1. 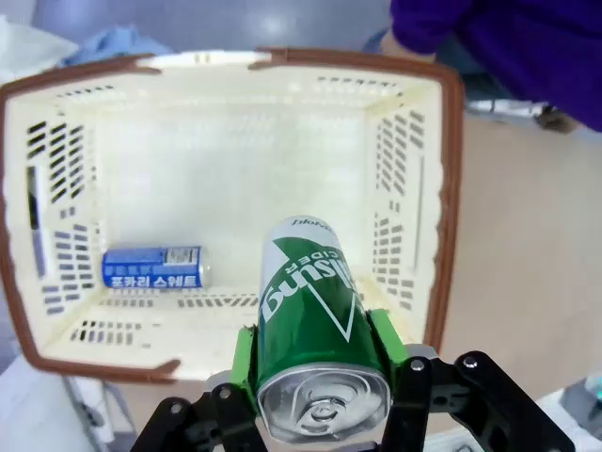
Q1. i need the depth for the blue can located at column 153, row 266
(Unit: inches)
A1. 14.7 in.

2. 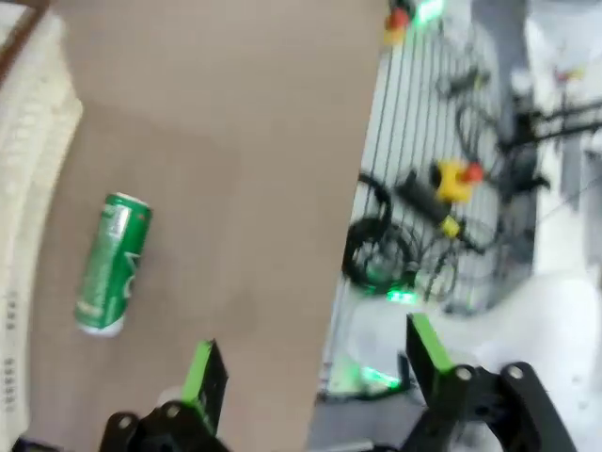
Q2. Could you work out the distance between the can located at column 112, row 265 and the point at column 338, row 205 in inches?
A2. 10.8 in.

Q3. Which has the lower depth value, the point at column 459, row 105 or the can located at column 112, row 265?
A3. The can located at column 112, row 265.

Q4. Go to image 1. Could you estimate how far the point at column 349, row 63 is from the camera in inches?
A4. 8.2 in.

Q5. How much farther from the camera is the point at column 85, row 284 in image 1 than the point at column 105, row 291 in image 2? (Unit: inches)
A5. 2.5 in.

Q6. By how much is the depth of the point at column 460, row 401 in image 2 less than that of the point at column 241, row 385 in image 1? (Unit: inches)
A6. 1.1 in.

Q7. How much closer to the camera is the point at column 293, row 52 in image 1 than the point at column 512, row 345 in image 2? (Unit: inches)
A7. 4.3 in.

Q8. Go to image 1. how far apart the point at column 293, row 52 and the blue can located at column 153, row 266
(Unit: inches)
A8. 11.3 in.

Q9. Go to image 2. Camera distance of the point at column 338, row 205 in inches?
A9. 16.9 in.

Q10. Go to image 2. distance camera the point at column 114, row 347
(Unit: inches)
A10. 12.2 in.

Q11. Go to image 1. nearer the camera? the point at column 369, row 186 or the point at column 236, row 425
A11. The point at column 236, row 425.

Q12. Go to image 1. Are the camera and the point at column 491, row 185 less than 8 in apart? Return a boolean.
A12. False

